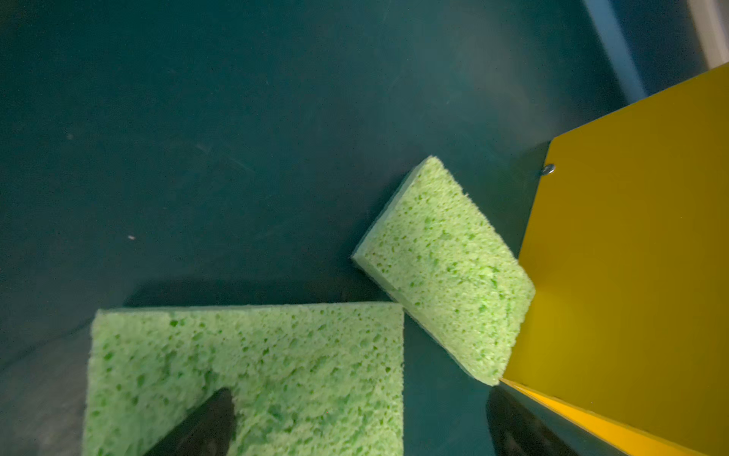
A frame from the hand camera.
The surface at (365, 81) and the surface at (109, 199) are 5.2 inches apart.
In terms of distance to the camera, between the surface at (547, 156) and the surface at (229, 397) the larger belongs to the surface at (547, 156).
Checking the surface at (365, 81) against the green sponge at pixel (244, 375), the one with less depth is the green sponge at pixel (244, 375).
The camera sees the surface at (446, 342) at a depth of 5.4 inches.
